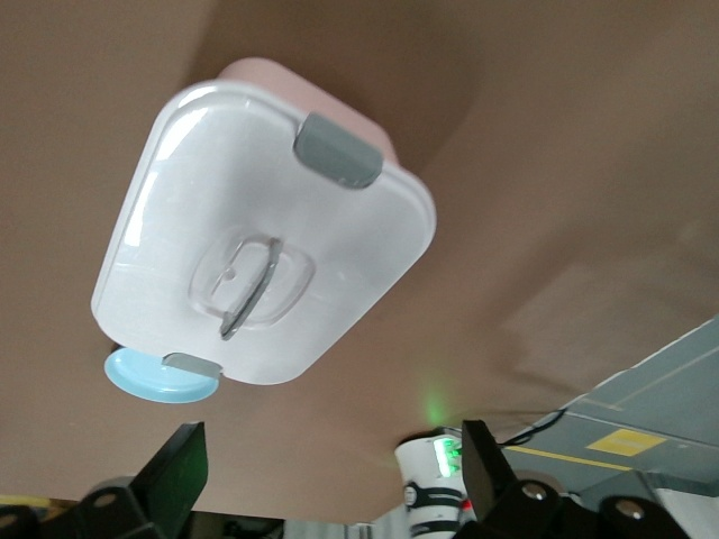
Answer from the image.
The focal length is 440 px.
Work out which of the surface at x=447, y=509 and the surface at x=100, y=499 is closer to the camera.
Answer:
The surface at x=100, y=499.
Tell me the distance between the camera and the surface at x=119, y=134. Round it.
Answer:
46 cm.
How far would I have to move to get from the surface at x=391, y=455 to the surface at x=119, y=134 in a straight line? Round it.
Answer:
91 cm.
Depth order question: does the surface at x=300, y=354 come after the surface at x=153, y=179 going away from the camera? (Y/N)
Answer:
Y.
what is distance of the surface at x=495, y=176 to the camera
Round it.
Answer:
52 cm.
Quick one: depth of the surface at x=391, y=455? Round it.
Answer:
106 cm.
